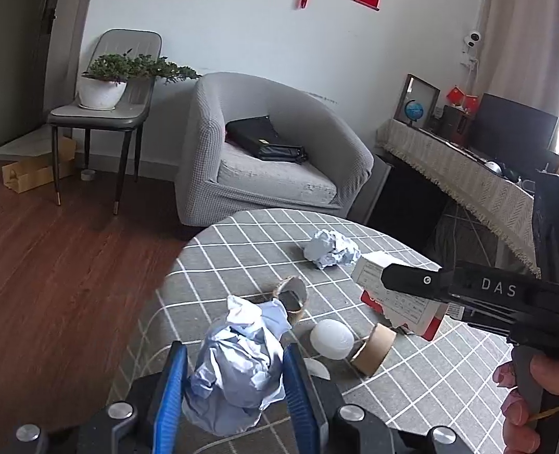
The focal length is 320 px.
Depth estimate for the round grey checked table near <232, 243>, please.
36.3 cm
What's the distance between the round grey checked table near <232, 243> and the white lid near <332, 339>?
16.3 cm
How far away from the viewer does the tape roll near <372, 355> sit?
23.9 cm
